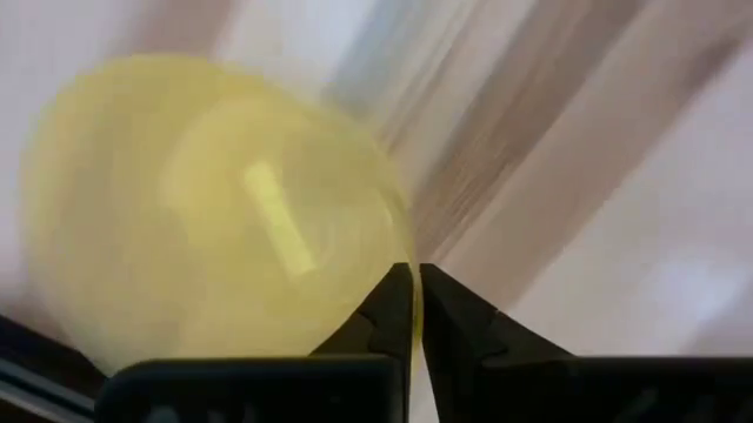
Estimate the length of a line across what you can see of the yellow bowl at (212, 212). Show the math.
Actual size ≈ 17.5 cm
Edges: (21, 223), (397, 189)
Apparent size = √((397 − 21)² + (223 − 189)²) = 378 px
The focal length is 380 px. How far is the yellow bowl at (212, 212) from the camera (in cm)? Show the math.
Distance = focal length × actual size / apparent size = 380 × 17.5 / 378 = 17.6 cm
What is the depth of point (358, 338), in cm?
6.3
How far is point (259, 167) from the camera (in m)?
0.163
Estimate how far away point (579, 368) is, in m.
0.035
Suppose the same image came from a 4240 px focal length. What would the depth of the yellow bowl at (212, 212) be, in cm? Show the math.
Distance = focal length × actual size / apparent size = 4240 × 17.5 / 378 = 196.3 cm
